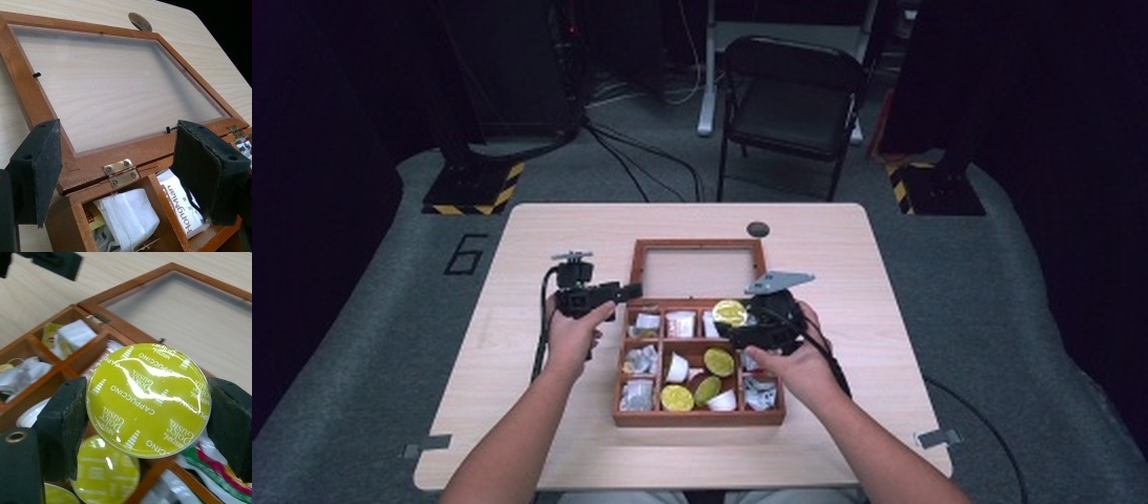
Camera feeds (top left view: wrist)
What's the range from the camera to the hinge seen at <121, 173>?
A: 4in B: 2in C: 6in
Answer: C
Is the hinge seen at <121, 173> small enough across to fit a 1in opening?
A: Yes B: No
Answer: A
